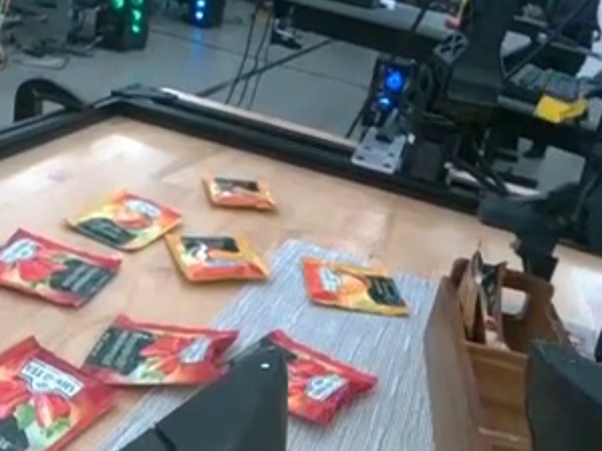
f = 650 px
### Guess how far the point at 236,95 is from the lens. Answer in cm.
349.2cm

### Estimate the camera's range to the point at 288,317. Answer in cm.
43.7cm

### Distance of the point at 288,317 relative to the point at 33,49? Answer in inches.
146.5in

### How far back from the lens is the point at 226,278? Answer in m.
0.465m

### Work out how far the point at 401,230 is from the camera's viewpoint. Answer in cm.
62.3cm

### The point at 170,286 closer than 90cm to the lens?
yep

